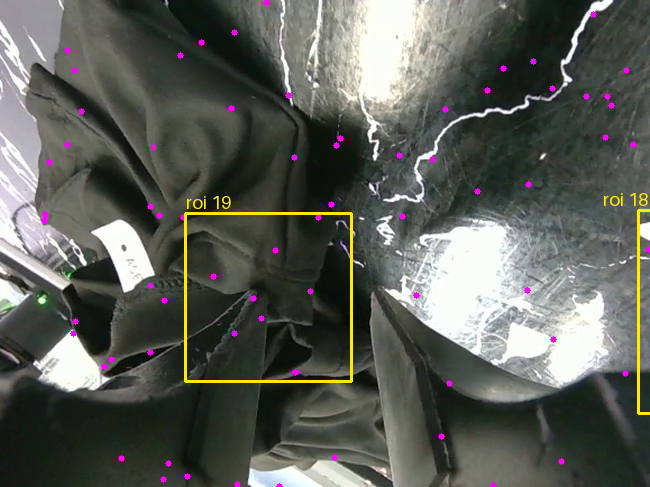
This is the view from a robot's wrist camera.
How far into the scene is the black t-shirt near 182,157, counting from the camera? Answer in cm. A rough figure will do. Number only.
13

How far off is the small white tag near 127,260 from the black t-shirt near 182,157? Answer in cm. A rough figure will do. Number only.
4

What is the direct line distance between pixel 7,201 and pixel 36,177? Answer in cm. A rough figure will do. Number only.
11

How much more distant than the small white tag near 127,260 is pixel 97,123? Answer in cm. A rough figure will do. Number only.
3

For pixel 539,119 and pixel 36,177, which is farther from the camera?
pixel 36,177

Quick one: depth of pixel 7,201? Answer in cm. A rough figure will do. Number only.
36

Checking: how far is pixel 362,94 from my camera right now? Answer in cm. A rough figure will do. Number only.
12

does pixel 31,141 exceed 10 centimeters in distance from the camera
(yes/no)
yes

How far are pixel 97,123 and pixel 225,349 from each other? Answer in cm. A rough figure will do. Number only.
14

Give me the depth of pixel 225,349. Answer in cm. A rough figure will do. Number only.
9

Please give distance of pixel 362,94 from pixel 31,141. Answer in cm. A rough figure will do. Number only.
22

